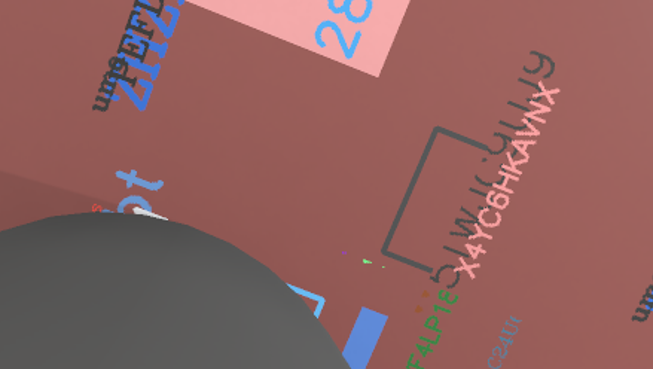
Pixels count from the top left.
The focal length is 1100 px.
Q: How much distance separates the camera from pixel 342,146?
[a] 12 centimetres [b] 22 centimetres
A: a
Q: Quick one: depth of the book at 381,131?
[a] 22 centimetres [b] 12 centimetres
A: b
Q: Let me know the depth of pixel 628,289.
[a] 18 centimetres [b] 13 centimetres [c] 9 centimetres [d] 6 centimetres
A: b
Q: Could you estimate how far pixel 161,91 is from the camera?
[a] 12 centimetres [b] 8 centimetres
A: a
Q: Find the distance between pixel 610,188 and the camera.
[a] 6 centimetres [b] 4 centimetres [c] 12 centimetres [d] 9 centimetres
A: c
